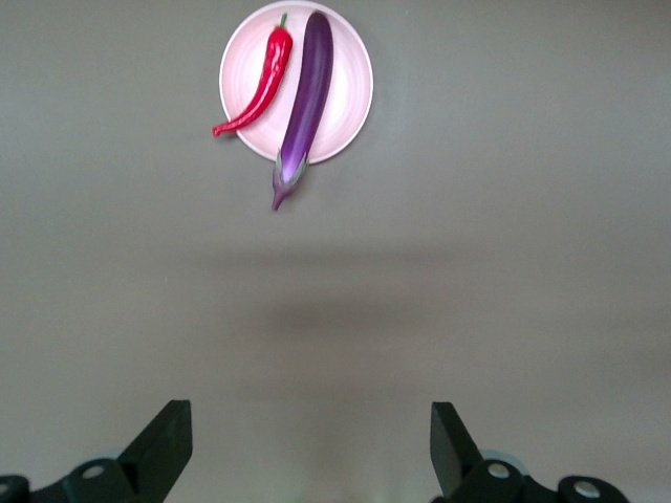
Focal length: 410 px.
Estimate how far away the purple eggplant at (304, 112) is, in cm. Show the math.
Real size ≈ 3.6 cm
Edges: (292, 110), (321, 116)
Size in the image = sqrt((321 - 292)^2 + (116 - 110)^2) = 30 px
Distance from the camera = focal length * real size / size in the image = 410 * 3.6 / 30 = 49.2 cm
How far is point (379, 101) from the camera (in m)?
0.549
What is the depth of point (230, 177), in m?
0.570
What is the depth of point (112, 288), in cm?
60.2
